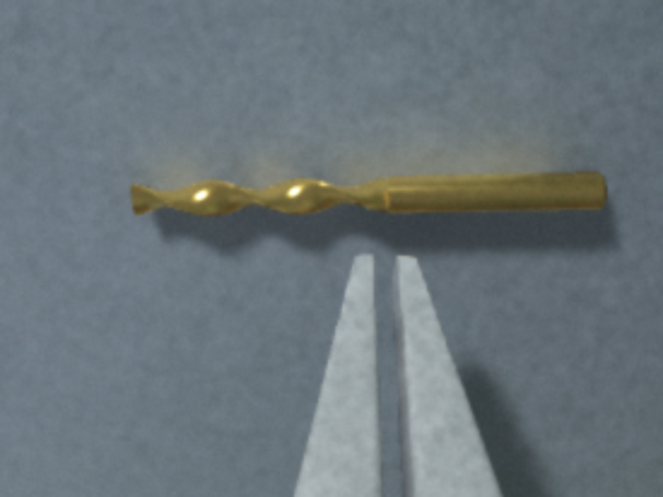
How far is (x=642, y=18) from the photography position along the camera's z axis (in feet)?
0.370

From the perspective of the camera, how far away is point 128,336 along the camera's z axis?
159mm

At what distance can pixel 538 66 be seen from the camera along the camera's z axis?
11.9 centimetres

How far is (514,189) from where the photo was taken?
12.6 centimetres

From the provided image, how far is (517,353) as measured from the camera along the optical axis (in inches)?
6.06

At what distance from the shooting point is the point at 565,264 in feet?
0.462
